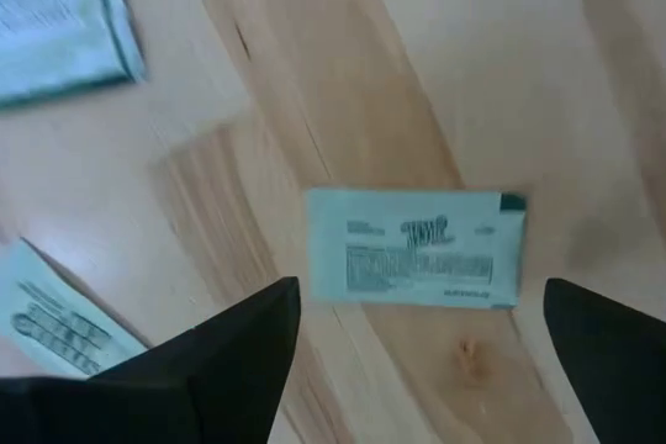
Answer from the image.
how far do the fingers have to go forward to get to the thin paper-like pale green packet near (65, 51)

25mm

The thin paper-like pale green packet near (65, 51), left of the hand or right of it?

Left

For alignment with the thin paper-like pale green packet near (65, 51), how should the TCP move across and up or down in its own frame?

102mm left, then 64mm up

